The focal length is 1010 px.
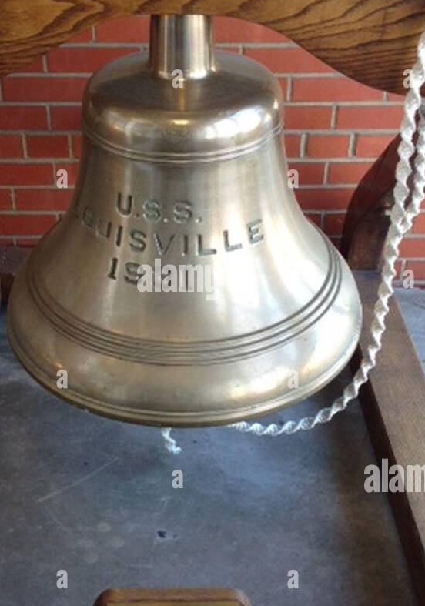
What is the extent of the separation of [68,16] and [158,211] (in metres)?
0.28

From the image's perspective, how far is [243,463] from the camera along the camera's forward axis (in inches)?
89.2

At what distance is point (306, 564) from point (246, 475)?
0.91ft

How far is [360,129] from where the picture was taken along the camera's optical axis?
265cm

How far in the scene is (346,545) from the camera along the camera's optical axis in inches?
81.7

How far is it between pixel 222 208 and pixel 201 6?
0.25m

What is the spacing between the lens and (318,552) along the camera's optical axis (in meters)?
2.05

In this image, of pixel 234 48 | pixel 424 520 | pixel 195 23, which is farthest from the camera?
pixel 234 48

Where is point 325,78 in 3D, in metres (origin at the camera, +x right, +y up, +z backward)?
(0.28, 0.57, -2.57)

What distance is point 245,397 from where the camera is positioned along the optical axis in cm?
132

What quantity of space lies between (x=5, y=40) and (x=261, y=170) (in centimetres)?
39

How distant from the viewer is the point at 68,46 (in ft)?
8.15

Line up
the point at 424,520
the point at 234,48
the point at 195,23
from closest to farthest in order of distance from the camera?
the point at 195,23, the point at 424,520, the point at 234,48

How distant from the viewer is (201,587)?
187 centimetres

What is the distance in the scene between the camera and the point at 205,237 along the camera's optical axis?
1319mm

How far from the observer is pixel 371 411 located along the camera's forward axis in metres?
2.32

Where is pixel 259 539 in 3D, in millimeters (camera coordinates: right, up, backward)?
(95, -485, -2075)

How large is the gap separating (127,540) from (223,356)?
34.1 inches

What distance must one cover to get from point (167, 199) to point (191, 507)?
103cm

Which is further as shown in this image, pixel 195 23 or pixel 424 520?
pixel 424 520

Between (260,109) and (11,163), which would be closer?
(260,109)

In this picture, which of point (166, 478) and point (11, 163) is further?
point (11, 163)

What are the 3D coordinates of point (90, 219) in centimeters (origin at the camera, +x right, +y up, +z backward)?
(-17, 11, -137)
